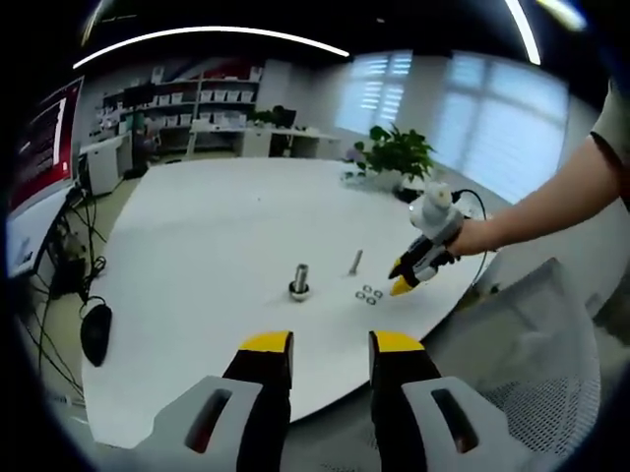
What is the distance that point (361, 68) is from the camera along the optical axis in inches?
121.97

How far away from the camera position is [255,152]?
2.78 m

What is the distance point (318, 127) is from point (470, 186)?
145.31 inches

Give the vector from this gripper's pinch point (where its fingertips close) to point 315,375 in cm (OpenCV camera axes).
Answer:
(-1.5, 13.3, 11.8)

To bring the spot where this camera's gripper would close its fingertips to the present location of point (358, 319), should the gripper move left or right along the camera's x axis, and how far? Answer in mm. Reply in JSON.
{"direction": "right", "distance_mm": 56}

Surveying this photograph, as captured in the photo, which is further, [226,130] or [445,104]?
[226,130]

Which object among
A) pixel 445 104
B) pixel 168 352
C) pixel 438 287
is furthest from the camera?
pixel 445 104

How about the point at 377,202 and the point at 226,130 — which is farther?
the point at 226,130

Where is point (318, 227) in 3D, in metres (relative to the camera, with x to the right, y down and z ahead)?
(-0.027, -0.037, 0.577)

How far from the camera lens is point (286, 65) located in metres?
3.93

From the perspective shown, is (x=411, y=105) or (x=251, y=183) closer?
(x=251, y=183)

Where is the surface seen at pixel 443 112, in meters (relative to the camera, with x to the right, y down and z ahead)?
(1.529, -1.707, 2.077)

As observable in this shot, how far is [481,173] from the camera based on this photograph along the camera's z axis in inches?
73.45

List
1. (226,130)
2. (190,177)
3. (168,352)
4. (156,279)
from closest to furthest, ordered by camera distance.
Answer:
(168,352)
(156,279)
(190,177)
(226,130)

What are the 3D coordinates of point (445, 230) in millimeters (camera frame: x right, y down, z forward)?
(170, -15, 270)

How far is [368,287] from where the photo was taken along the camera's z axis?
0.42 metres

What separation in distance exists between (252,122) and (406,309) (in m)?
3.64

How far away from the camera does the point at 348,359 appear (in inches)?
10.77

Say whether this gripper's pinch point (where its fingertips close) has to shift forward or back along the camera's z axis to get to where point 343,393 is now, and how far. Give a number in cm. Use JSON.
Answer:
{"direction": "forward", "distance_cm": 10.1}

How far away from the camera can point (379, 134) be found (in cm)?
93.7

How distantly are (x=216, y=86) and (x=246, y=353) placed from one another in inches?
223.78

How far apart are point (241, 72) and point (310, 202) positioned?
209.49 inches

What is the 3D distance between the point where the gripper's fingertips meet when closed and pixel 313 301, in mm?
241

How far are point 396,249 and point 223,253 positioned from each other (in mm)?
447

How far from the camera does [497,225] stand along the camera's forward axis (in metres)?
0.24

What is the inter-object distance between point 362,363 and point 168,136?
5635 millimetres

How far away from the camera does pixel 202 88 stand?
3.27 meters
